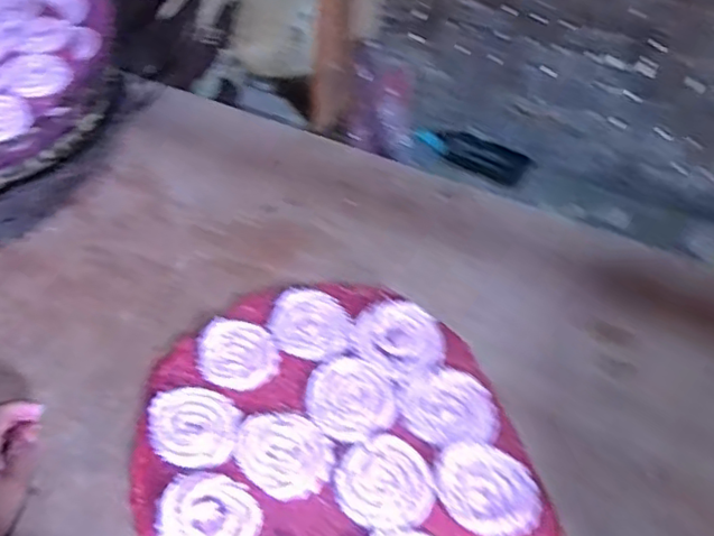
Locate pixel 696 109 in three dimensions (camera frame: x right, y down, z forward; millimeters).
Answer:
(385, -191, 860)

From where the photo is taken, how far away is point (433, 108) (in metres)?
0.973

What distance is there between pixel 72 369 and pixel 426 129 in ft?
1.971

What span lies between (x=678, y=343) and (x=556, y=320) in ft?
0.321

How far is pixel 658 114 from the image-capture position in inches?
34.68

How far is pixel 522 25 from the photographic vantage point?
87.3 centimetres

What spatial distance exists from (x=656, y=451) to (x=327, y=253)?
338 millimetres

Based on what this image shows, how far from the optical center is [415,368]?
649mm

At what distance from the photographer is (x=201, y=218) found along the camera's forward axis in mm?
783

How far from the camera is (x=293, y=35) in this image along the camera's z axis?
94.0 centimetres

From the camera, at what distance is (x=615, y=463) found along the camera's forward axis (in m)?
0.638

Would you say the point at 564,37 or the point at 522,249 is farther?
the point at 564,37

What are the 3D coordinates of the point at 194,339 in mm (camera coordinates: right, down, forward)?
(-163, 71, 640)

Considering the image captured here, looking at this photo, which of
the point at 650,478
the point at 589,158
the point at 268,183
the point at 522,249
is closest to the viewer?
the point at 650,478

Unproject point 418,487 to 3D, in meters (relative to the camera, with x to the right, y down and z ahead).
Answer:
(0.044, 0.177, 0.576)

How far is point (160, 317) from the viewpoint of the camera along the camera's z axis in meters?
0.678

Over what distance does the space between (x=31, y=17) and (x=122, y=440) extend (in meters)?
0.569

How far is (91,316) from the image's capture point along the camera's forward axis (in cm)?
65.5

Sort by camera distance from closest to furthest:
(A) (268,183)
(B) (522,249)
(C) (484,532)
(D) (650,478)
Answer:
(C) (484,532) < (D) (650,478) < (B) (522,249) < (A) (268,183)

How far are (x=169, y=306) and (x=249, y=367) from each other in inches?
5.07

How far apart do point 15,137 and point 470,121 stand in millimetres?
625

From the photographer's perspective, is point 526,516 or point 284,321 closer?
point 526,516

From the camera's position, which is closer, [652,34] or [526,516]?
[526,516]
